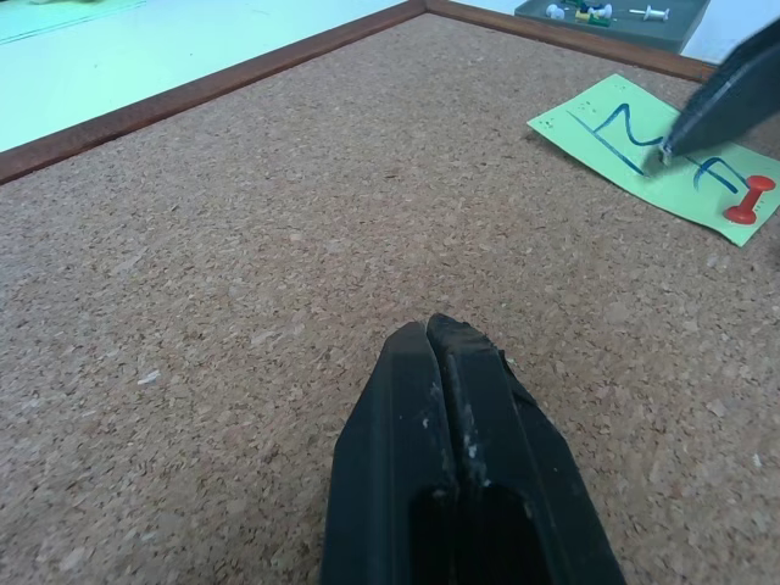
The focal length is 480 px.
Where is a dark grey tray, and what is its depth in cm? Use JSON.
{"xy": [670, 35], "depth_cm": 24.7}
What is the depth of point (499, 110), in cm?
20.8
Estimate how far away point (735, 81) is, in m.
0.129
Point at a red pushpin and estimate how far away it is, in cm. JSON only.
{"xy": [740, 213], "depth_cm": 14.9}
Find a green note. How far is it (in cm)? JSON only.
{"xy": [613, 124], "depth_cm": 17.9}
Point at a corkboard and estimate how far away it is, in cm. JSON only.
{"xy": [239, 249], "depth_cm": 15.1}
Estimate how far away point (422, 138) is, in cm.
19.4
